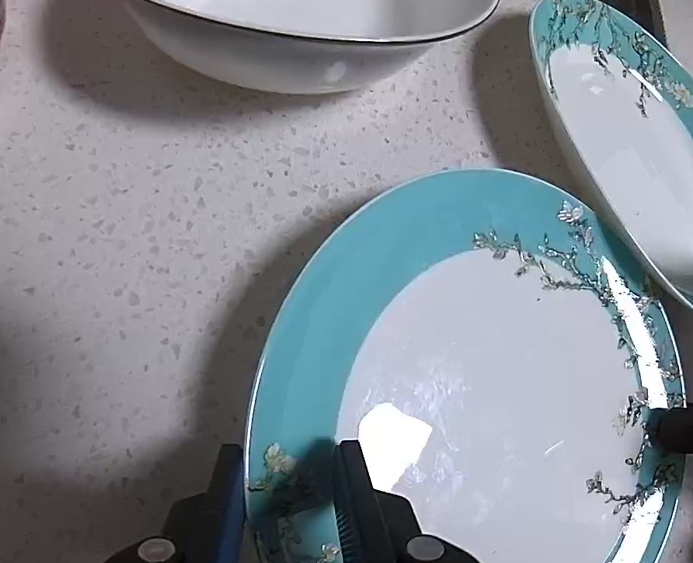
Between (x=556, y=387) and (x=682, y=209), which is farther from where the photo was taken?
(x=682, y=209)

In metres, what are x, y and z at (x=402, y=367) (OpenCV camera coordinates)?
(0.015, 0.023, 0.130)

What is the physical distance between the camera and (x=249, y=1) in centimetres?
17.0

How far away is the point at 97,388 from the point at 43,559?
52 millimetres

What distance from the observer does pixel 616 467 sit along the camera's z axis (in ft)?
0.474

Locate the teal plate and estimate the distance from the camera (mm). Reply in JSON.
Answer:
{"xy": [648, 165], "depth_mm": 217}

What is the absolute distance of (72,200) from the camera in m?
0.127

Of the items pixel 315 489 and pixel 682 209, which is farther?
pixel 682 209

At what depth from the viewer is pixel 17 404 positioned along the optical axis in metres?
0.105

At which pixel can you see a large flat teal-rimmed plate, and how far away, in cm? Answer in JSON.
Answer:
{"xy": [500, 413], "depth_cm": 13.6}

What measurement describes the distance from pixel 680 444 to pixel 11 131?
0.892 ft

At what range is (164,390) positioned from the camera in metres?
0.118

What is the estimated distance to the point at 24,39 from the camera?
0.455 feet

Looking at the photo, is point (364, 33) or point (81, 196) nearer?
point (81, 196)

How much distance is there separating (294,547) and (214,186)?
105mm

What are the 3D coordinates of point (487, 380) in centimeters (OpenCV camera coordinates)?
(4.3, 2.8, 13.7)

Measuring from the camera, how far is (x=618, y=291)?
0.160 metres

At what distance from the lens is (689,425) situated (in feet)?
0.482

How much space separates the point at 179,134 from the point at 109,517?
0.117m
